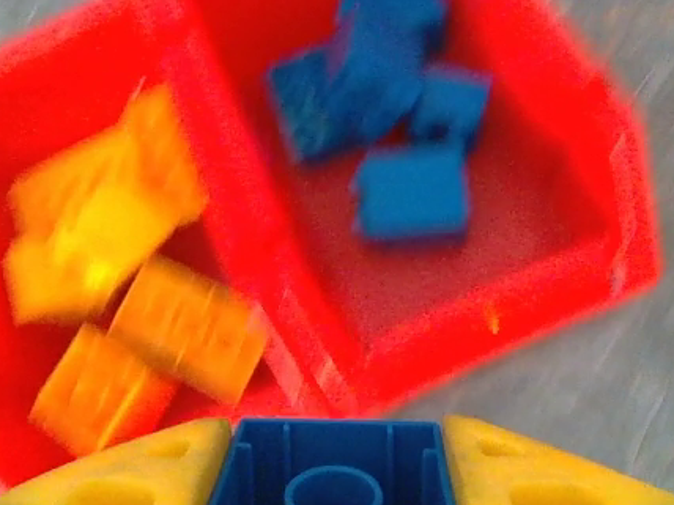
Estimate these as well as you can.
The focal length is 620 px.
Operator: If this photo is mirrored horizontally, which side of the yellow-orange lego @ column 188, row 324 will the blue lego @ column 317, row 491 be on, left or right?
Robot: left
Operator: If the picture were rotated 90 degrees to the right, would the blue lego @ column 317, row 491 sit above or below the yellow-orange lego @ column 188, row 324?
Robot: below
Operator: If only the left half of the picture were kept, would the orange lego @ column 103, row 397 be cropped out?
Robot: no
